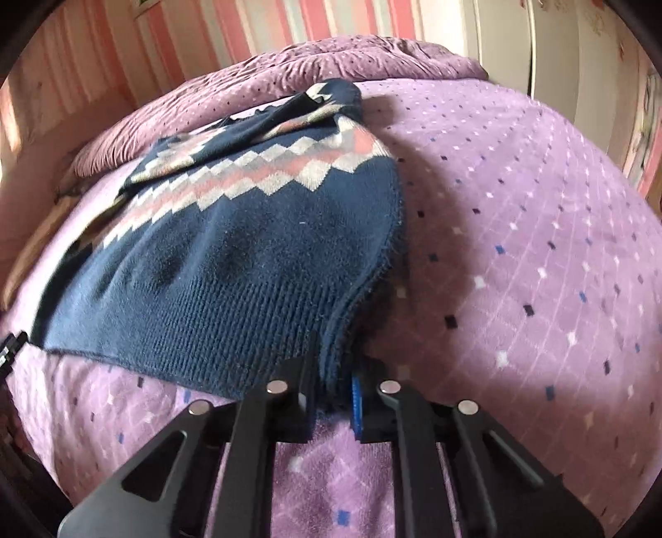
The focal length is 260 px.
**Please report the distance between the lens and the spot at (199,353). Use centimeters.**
About 13.0 centimeters from the camera.

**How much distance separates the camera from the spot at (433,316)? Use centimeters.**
Roughly 12.9 centimeters.

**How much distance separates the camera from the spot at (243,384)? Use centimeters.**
11.7 centimeters from the camera.

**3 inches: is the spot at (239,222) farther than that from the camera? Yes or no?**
yes

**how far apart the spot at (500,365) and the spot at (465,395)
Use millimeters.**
Best guess: 25 millimeters.

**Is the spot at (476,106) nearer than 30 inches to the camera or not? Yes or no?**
yes

